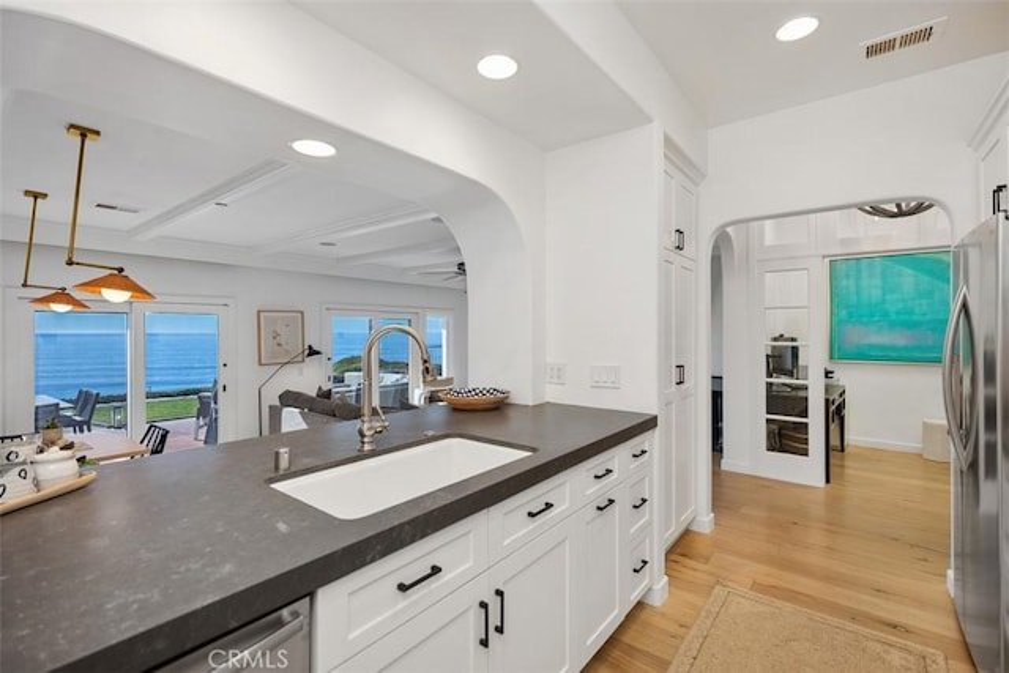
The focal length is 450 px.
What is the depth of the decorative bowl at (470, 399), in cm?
242.3
